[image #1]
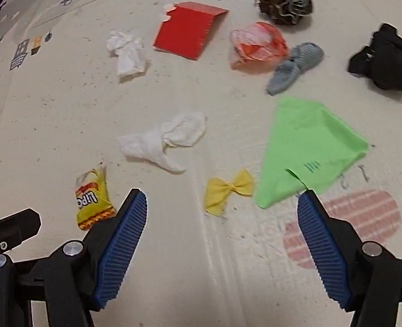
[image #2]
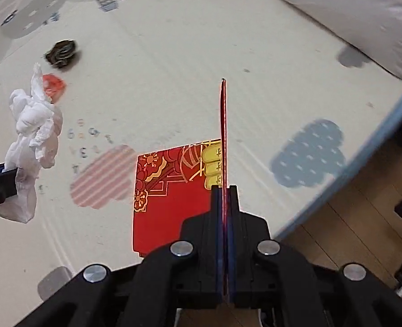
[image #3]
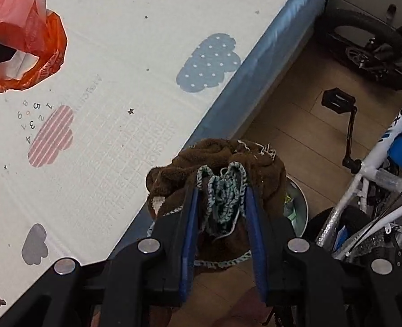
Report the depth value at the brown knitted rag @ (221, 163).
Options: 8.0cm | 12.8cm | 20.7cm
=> 12.8cm
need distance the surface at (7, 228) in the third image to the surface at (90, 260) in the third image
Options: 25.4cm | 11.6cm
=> 25.4cm
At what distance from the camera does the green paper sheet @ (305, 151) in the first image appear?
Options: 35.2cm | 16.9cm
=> 35.2cm
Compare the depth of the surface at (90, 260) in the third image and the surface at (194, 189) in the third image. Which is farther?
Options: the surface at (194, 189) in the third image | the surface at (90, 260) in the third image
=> the surface at (90, 260) in the third image
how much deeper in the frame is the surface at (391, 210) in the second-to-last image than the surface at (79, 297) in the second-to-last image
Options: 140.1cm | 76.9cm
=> 76.9cm
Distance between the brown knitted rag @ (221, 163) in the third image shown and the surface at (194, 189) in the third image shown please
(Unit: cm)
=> 2.0cm.
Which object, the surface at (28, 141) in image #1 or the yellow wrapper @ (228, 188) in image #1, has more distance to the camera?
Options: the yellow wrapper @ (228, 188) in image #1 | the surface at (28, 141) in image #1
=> the surface at (28, 141) in image #1
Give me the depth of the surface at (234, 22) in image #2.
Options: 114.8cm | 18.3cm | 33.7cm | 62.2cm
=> 62.2cm
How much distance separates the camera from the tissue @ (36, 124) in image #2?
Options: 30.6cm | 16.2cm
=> 16.2cm
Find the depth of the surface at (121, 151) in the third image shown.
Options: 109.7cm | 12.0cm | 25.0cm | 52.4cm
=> 52.4cm
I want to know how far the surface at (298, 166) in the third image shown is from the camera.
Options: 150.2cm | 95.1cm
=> 95.1cm
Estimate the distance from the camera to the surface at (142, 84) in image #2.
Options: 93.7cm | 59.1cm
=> 59.1cm
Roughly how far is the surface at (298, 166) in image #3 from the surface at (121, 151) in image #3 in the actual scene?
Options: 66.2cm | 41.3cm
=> 66.2cm
